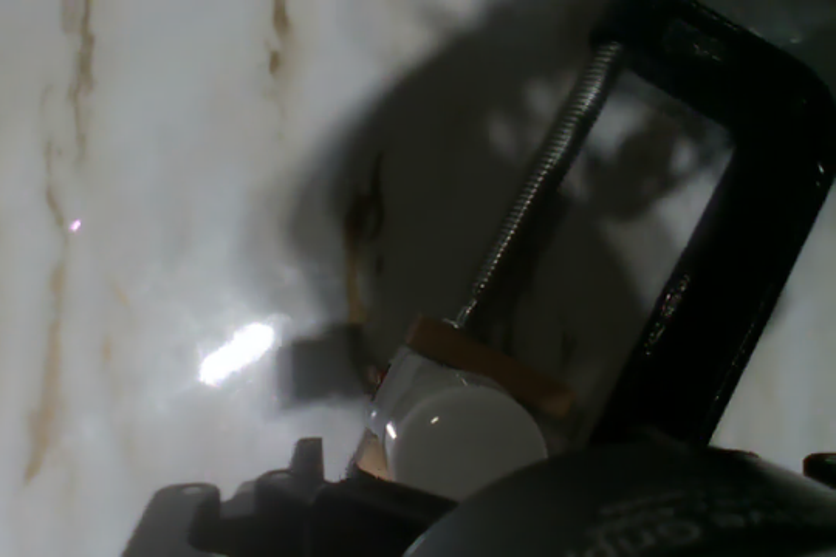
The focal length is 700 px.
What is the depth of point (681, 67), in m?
0.322
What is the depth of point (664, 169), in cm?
33.2
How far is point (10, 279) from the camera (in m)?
0.312
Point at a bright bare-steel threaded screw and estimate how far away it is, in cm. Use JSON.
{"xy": [585, 99], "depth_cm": 31.3}
